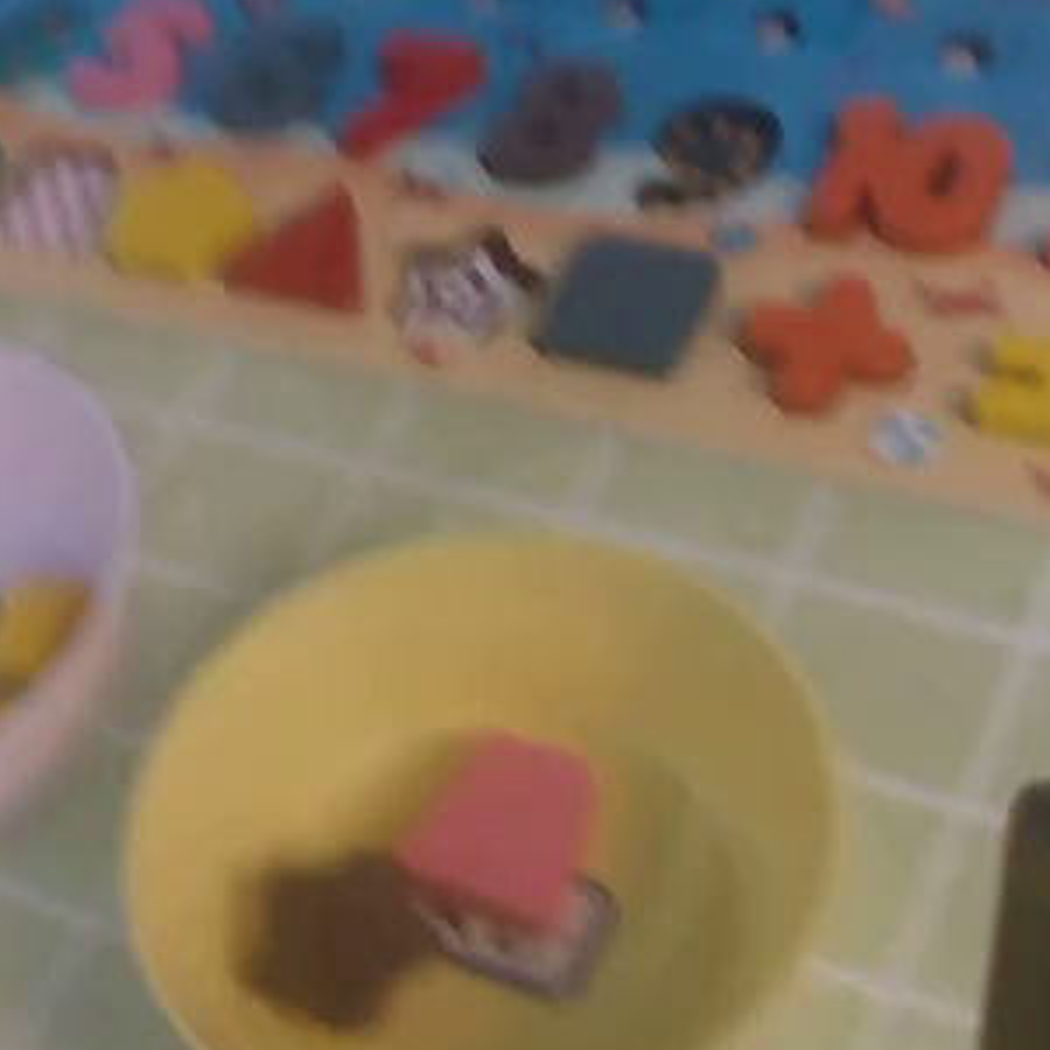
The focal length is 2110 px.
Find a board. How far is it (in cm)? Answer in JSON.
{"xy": [880, 215], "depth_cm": 46.6}
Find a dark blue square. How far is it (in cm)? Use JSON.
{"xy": [631, 295], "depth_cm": 46.9}
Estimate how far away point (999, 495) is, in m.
0.426
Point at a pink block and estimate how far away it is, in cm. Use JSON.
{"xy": [498, 845], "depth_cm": 38.6}
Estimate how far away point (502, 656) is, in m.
0.407
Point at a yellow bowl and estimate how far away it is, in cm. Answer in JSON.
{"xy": [313, 733], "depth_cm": 40.7}
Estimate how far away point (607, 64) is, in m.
0.519
